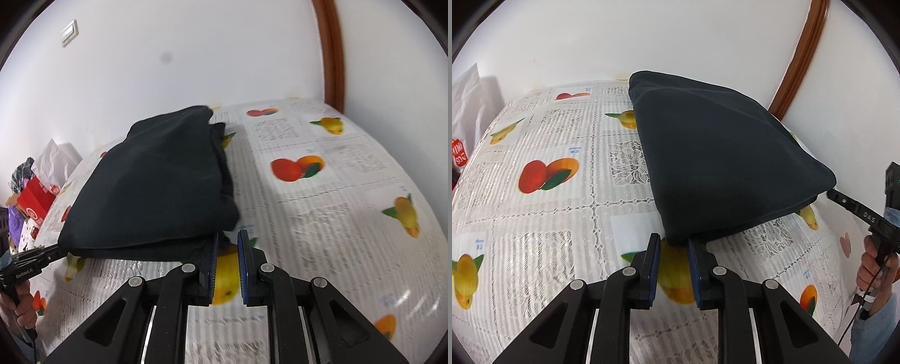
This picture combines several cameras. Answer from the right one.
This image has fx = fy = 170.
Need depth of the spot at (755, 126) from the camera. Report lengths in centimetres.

19.5 centimetres

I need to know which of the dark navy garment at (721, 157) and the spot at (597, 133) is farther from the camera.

the spot at (597, 133)

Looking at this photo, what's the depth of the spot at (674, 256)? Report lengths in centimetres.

14.6 centimetres

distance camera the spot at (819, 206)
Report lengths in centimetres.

25.5 centimetres

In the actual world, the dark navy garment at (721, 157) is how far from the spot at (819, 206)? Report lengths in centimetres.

27.8 centimetres

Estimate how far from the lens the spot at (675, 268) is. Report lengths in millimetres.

139 millimetres

